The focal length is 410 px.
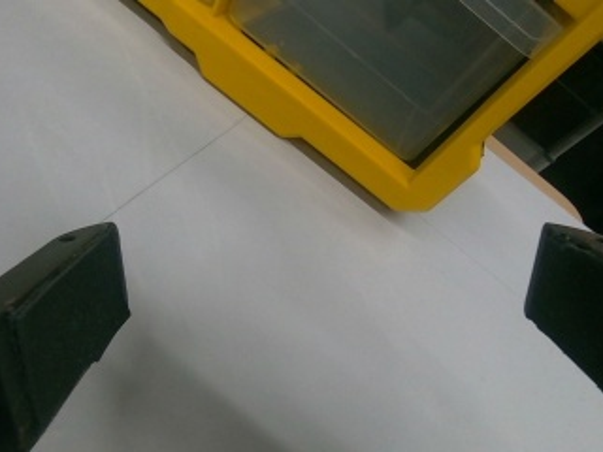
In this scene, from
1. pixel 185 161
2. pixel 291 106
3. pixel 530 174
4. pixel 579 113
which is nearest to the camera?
pixel 185 161

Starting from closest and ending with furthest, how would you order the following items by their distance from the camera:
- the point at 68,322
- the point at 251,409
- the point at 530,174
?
the point at 68,322
the point at 251,409
the point at 530,174

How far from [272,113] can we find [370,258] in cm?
8.2

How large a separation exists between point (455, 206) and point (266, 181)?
0.131 m

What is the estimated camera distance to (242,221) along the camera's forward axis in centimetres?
16.0

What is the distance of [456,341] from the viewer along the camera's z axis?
0.181m

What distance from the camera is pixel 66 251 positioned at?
69 millimetres

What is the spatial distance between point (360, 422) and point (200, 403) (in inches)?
2.16

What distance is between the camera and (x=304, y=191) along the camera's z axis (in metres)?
0.188

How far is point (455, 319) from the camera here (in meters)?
0.190

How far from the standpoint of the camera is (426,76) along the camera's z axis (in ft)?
0.553

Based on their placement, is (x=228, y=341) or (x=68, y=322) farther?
(x=228, y=341)

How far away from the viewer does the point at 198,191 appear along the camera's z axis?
0.158 m

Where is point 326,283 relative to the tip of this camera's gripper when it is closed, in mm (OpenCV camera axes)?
(4, 16, 51)

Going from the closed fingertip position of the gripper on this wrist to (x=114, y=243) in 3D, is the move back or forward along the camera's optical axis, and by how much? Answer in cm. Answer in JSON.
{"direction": "back", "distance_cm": 3.1}

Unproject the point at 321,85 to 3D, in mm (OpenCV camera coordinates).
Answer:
(9, -65, 189)

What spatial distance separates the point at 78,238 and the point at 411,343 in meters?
0.135

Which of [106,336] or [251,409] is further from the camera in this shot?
[251,409]

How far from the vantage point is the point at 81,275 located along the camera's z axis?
69 millimetres

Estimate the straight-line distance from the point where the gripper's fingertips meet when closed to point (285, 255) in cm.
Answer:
5.1

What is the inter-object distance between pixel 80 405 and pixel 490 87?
17.4 cm

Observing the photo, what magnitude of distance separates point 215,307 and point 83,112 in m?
0.090

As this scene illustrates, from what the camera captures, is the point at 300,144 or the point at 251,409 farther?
the point at 300,144

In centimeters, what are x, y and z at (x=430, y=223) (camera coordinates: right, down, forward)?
(7.1, -0.2, 22.6)

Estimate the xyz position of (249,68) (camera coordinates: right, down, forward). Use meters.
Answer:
(-0.024, -0.071, 0.185)

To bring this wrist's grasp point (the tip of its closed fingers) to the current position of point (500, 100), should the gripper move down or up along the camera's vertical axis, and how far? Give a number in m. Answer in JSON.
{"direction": "up", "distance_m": 0.054}

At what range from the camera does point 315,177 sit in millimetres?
198
